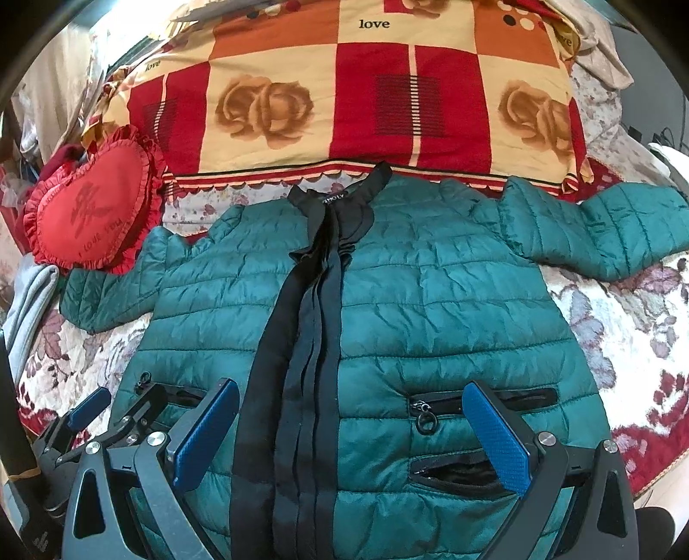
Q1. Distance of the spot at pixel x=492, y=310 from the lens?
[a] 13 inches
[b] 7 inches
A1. [b]

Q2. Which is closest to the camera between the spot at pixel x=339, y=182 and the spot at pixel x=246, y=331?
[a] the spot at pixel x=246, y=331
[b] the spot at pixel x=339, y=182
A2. [a]

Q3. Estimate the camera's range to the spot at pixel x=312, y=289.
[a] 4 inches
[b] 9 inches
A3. [b]

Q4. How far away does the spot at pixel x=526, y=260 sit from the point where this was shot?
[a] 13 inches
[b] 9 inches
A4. [b]

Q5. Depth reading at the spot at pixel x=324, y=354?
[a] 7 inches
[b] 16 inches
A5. [a]

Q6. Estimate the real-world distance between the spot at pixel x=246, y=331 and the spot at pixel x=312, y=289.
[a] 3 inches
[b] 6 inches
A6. [a]

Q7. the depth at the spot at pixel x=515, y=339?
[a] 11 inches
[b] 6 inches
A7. [b]

